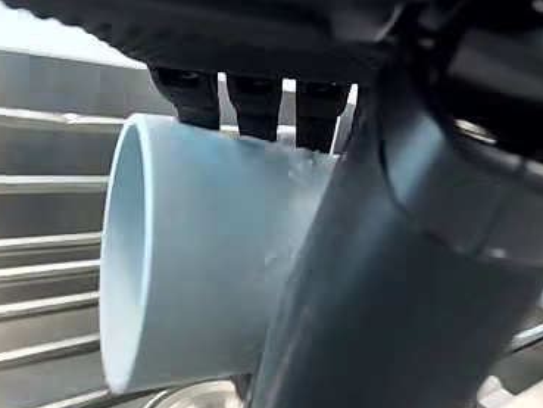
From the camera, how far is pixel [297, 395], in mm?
75
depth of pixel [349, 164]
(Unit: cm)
6.4
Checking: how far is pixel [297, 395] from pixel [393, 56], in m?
0.055
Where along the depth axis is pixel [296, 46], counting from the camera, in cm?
6.6
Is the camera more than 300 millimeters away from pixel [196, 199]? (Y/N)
N
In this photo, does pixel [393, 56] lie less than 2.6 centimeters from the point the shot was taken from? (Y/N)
N
